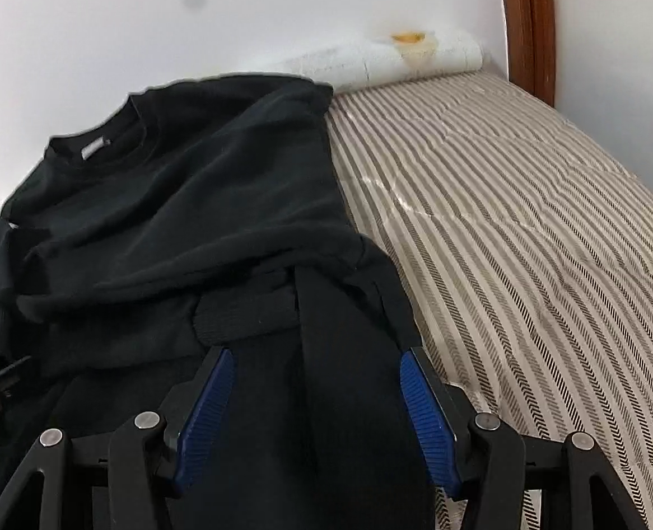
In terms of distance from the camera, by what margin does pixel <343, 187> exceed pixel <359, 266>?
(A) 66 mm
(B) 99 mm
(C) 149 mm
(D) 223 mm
(A) 66 mm
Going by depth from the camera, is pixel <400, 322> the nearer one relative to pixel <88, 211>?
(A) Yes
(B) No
(A) Yes
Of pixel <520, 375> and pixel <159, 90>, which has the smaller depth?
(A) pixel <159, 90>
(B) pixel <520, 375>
(B) pixel <520, 375>
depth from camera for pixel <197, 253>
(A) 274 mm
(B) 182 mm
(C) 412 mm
(B) 182 mm
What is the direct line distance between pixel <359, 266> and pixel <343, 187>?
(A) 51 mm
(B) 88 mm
(B) 88 mm
